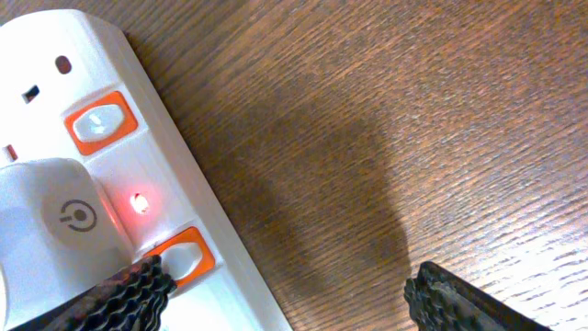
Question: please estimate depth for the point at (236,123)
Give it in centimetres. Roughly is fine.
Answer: 12 centimetres

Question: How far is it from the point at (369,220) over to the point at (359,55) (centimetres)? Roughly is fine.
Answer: 6 centimetres

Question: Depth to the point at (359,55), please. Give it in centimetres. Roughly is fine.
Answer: 11 centimetres

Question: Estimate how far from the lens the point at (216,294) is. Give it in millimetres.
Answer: 101 millimetres

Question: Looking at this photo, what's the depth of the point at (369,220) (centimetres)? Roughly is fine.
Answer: 11 centimetres

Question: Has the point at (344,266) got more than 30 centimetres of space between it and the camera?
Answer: no

